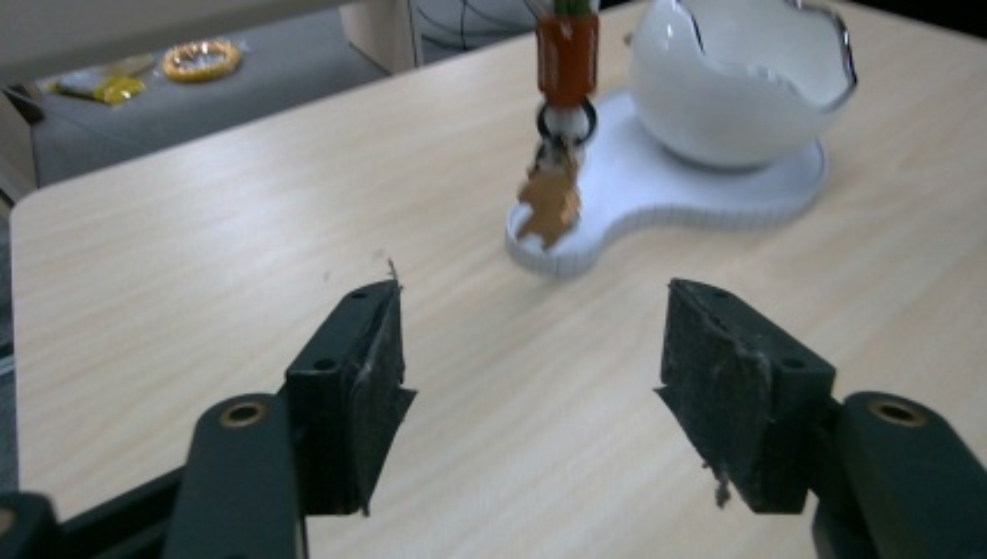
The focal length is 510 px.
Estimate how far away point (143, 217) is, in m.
0.332
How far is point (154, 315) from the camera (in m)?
0.273
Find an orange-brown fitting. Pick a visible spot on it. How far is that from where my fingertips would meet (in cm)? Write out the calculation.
Where the fingertips would meet: pixel (536, 313), depth: about 11.4 cm
Orange-brown fitting: pixel (566, 31), depth: about 19.7 cm
Forward = object depth - fingertip depth = 19.7 - 11.4 = 8.3 cm
Right of the fingertips: about 1.9 cm
Down from the fingertips: about -10.5 cm
Straight-line distance = sqrt(forward^2 + right^2 + down^2) = sqrt(8.3^2 + 1.9^2 + (-10.5)^2) = 13.5 cm
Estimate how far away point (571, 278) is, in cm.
28.8
